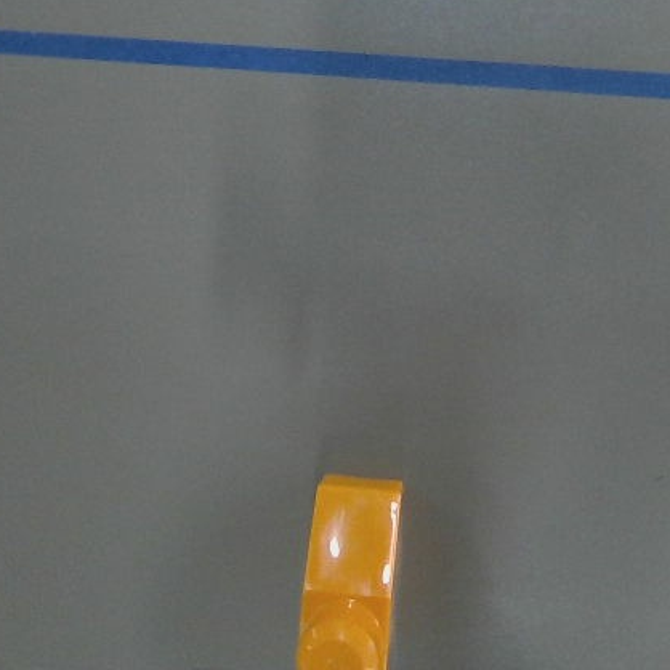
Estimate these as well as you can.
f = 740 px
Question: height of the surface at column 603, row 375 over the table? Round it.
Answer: 0 centimetres

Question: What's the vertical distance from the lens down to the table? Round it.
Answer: 30 centimetres

